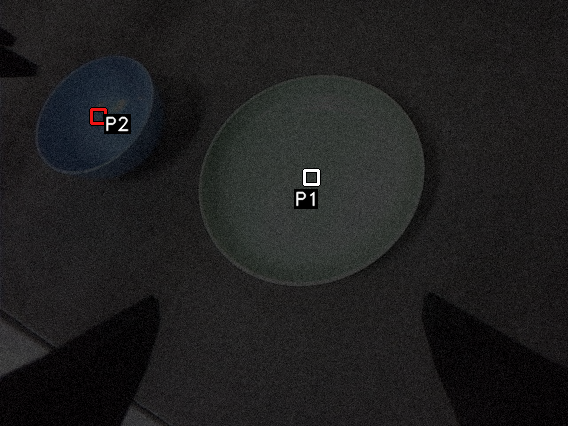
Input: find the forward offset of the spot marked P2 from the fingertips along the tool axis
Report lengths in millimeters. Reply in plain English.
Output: It's 357 millimeters.
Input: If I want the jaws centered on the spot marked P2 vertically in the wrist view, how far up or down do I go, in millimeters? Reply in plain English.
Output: Looks like 8 millimeters up.
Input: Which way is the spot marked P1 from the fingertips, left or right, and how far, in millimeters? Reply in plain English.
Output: 18 millimeters to the right to line up with the spot marked P1.
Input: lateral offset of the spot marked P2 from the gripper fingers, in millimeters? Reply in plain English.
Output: Something like 216 millimeters to the left.
